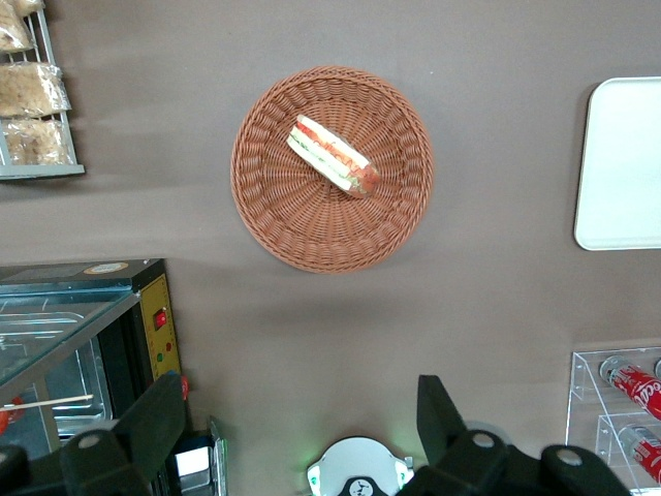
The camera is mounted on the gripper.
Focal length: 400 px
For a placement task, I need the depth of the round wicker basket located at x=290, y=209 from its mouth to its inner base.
0.044 metres.

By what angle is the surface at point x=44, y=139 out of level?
15°.

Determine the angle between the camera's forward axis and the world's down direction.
13°.

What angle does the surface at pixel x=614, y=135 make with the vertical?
88°.

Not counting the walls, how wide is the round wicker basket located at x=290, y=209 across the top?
0.272 metres.

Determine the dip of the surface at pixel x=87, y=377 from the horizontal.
3°.

